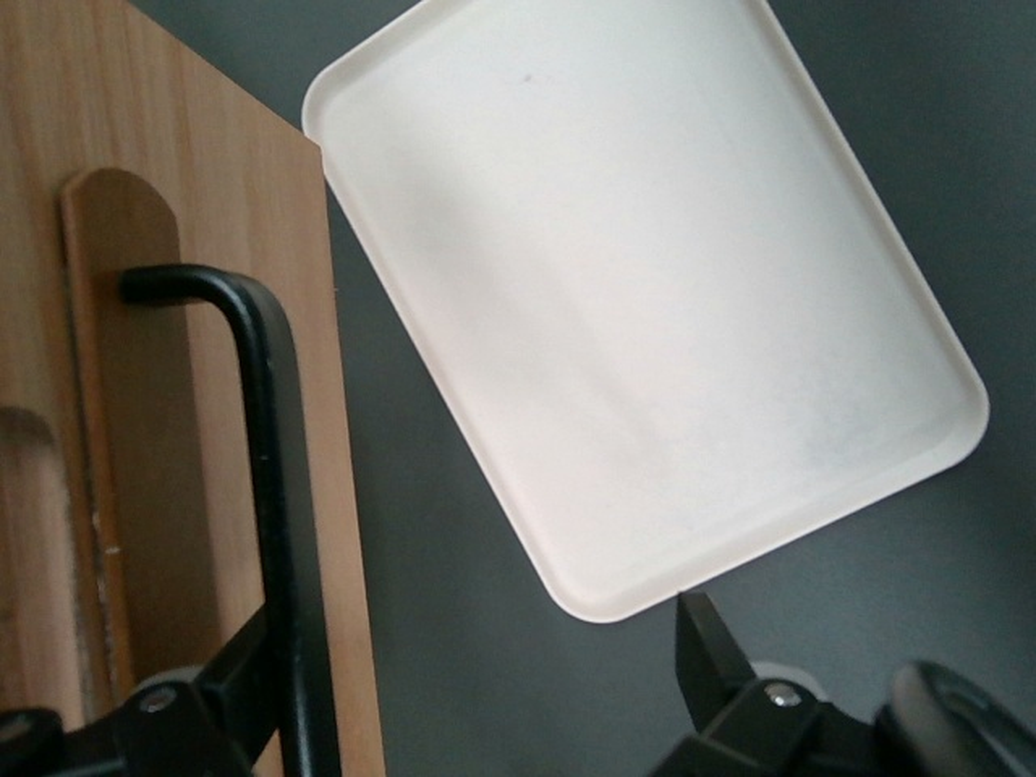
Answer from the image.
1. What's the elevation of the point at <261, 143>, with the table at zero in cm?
20.2 centimeters
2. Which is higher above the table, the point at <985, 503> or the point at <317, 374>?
The point at <317, 374>
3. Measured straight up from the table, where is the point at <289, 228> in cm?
19.4 centimeters
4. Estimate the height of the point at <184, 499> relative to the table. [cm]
25.5 centimeters
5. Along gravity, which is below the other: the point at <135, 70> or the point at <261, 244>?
The point at <261, 244>
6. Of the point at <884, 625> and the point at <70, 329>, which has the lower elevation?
The point at <884, 625>
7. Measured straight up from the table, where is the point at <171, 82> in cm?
23.6 centimeters
